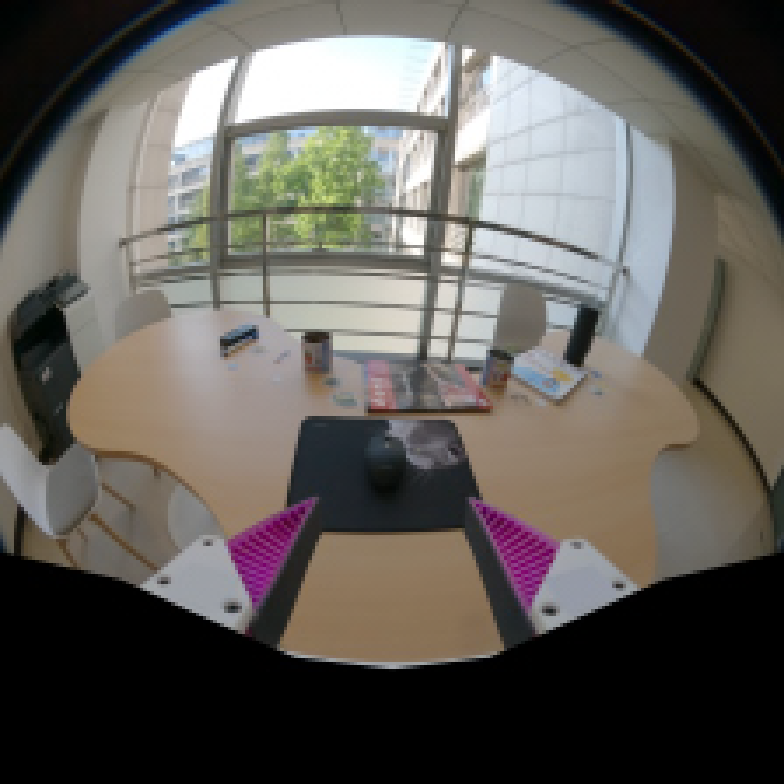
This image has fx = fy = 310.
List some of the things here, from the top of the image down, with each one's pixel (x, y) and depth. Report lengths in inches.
white chair: [523, 309]; 62.1 in
black cylindrical speaker: [586, 323]; 33.1 in
mug: [316, 348]; 26.7 in
mug: [498, 362]; 27.2 in
magazine: [537, 369]; 32.7 in
magazine: [390, 383]; 27.4 in
black computer mouse: [386, 456]; 17.7 in
black mouse pad: [439, 484]; 18.5 in

